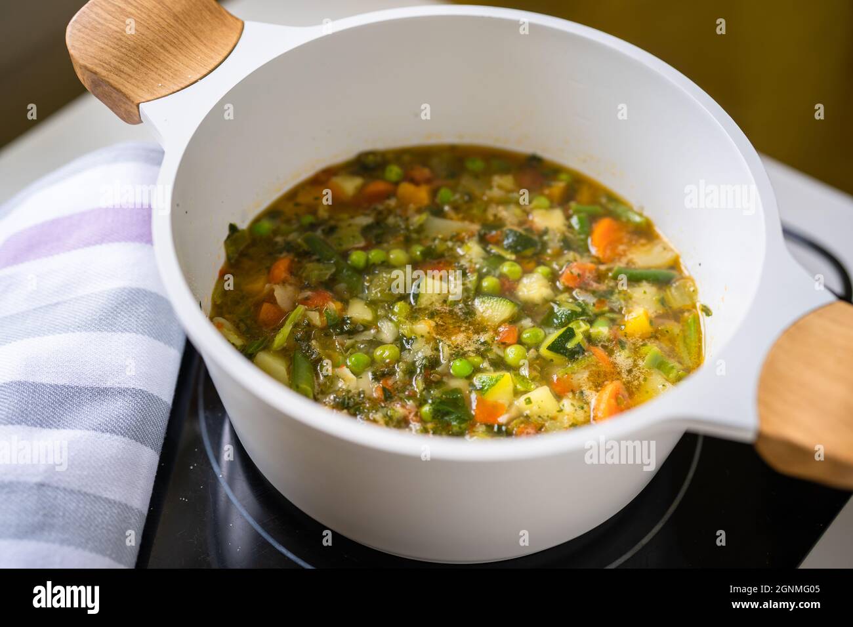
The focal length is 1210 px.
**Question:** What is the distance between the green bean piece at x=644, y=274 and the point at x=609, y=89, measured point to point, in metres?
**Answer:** ~0.078 m

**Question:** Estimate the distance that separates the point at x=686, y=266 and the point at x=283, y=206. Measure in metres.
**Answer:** ~0.175 m

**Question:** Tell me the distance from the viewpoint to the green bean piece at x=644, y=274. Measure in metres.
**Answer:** ~0.503 m

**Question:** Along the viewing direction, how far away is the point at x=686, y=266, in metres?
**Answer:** ~0.508 m

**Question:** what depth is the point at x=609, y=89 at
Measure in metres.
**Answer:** ~0.499 m

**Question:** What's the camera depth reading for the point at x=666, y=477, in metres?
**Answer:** ~0.448 m

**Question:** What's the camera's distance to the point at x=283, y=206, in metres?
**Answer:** ~0.530 m

